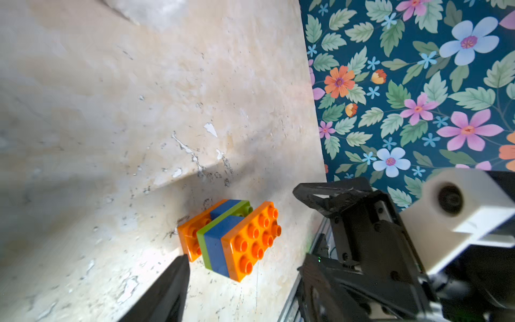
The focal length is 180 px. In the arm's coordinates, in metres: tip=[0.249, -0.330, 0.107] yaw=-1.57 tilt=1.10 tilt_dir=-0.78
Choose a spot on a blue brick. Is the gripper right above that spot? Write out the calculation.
Blue brick: at (226, 225)
Spot straight below the gripper: (157, 243)
Offset right in the image: about 0.029 m
Offset up in the image: about 0.014 m
Image right, in the arm's axes = (cos(yaw), sin(yaw)) = (cos(-1.57), sin(-1.57)) = (0.001, -1.000)
Image up, in the arm's axes = (-sin(yaw), cos(yaw)) = (1.000, 0.001)
Move = offset right * image right + offset up * image up = 0.029 * (0.001, -1.000) + 0.014 * (1.000, 0.001) = (0.014, -0.029) m
Goal = tip + move = (0.249, -0.330) + (0.014, -0.029) = (0.263, -0.359) m
Distance to move = sqrt(0.014^2 + (-0.029)^2) = 0.032 m
Lined up (within 0.02 m)? 0.032 >= 0.02, so no
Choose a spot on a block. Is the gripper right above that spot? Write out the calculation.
Block: at (247, 240)
Spot straight below the gripper: (157, 243)
Offset right in the image: about 0.028 m
Offset up in the image: about 0.005 m
Image right, in the arm's axes = (cos(yaw), sin(yaw)) = (cos(-1.57), sin(-1.57)) = (0.001, -1.000)
Image up, in the arm's axes = (-sin(yaw), cos(yaw)) = (1.000, 0.001)
Move = offset right * image right + offset up * image up = 0.028 * (0.001, -1.000) + 0.005 * (1.000, 0.001) = (0.005, -0.028) m
Goal = tip + move = (0.249, -0.330) + (0.005, -0.028) = (0.254, -0.358) m
Distance to move = sqrt(0.005^2 + (-0.028)^2) = 0.028 m
Lined up (within 0.02 m)? 0.028 >= 0.02, so no
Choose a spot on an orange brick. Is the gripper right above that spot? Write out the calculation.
Orange brick: at (188, 229)
Spot straight below the gripper: (157, 243)
Offset right in the image: about 0.022 m
Offset up in the image: about 0.009 m
Image right, in the arm's axes = (cos(yaw), sin(yaw)) = (cos(-1.57), sin(-1.57)) = (0.001, -1.000)
Image up, in the arm's axes = (-sin(yaw), cos(yaw)) = (1.000, 0.001)
Move = offset right * image right + offset up * image up = 0.022 * (0.001, -1.000) + 0.009 * (1.000, 0.001) = (0.009, -0.022) m
Goal = tip + move = (0.249, -0.330) + (0.009, -0.022) = (0.258, -0.352) m
Distance to move = sqrt(0.009^2 + (-0.022)^2) = 0.024 m
Lined up (within 0.02 m)? 0.024 >= 0.02, so no
